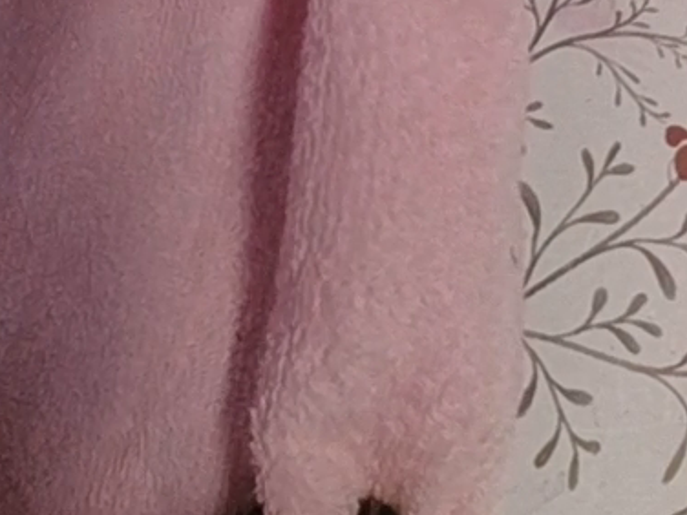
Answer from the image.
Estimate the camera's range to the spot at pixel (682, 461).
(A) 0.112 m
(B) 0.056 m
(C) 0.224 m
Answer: (A)
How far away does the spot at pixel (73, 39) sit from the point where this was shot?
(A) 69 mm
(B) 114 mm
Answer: (B)
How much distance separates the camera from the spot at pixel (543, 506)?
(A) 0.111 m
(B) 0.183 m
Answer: (A)
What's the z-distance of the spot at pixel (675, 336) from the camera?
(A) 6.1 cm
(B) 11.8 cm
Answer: (B)
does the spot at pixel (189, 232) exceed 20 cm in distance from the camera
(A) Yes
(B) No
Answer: (B)
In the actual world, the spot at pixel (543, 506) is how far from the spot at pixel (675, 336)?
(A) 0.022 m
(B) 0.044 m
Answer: (B)
